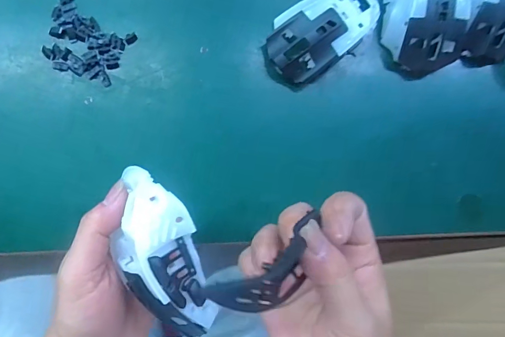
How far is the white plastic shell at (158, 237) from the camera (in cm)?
23.4
